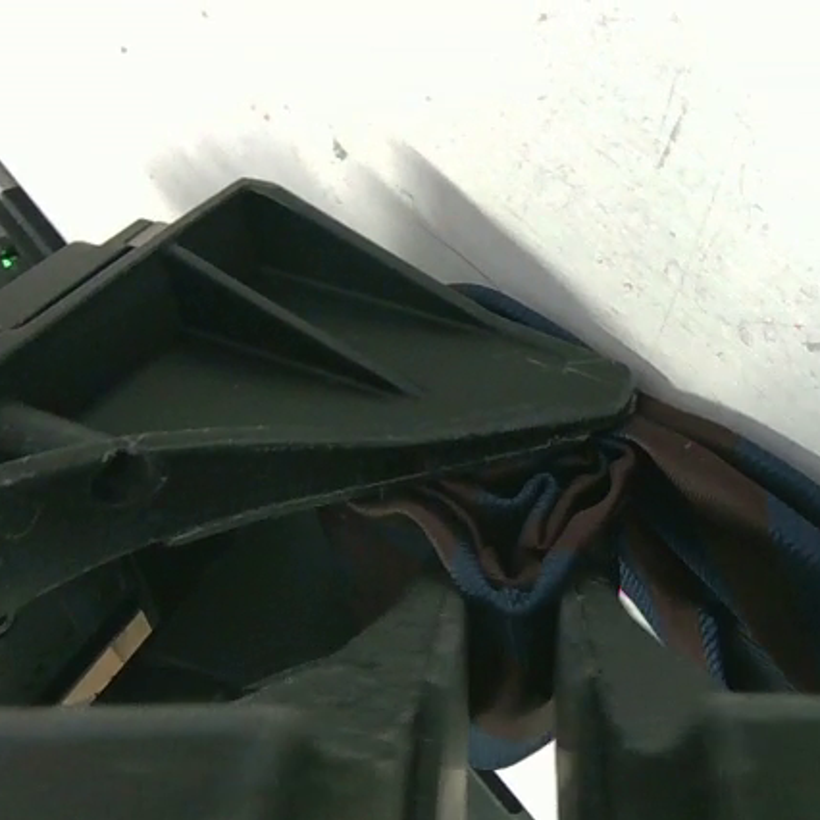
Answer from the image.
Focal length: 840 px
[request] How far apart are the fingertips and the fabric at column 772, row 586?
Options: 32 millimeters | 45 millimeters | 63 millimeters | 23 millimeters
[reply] 45 millimeters
